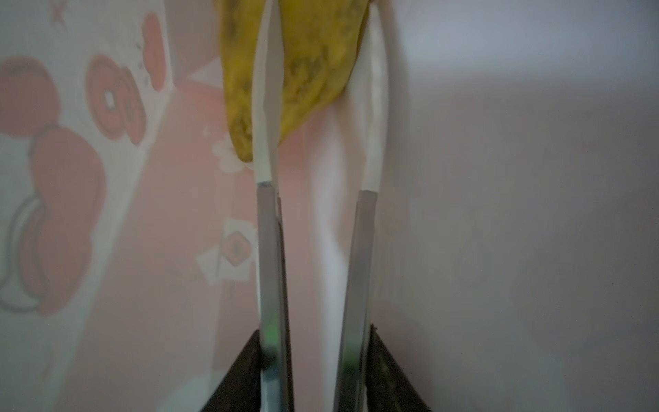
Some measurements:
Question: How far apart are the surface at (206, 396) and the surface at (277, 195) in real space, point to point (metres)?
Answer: 0.192 metres

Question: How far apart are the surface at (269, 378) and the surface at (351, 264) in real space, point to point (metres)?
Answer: 0.045 metres

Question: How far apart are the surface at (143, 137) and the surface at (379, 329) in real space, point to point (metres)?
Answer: 0.298 metres

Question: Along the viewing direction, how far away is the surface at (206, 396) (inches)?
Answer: 7.5 inches

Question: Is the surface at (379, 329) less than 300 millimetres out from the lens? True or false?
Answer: true

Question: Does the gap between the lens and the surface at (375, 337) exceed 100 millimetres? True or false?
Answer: false

